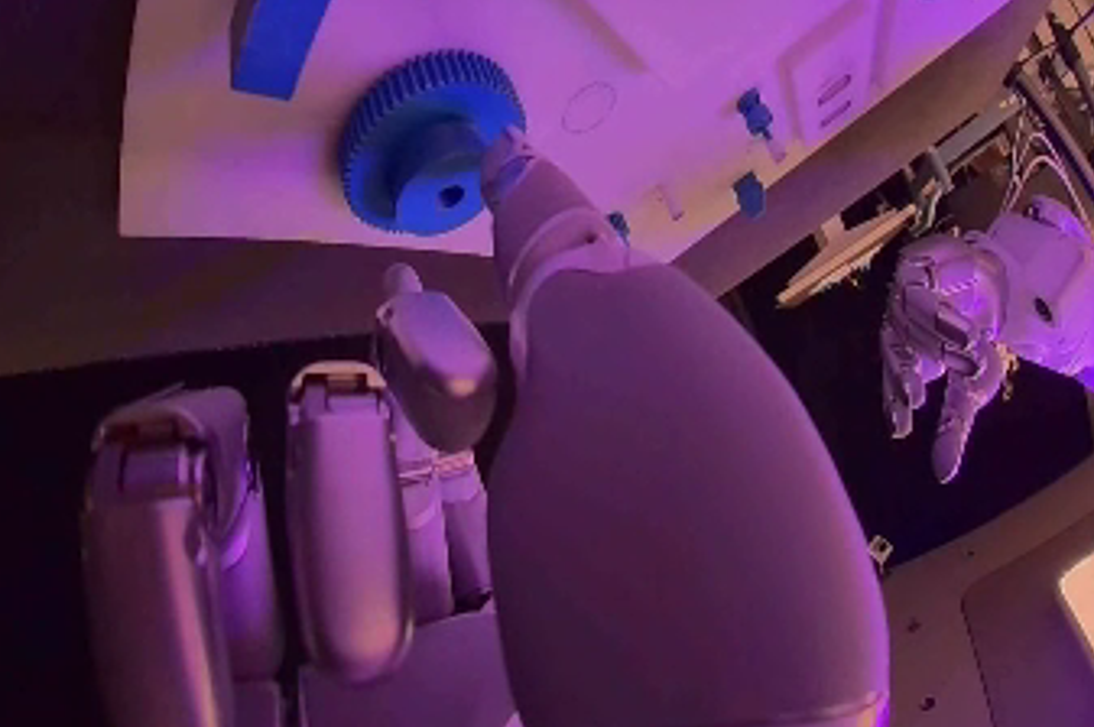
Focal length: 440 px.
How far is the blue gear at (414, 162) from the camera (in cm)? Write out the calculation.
True size ≈ 5.2 cm
Edge pixels: (380, 230), (471, 54)
Apparent size = √((471 - 380)² + (230 - 54)²) = 198 px
Depth = focal length × true size / apparent size = 440 × 5.2 / 198 = 11.6 cm
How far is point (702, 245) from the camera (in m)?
0.391
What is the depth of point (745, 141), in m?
0.231
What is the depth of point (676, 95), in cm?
16.7
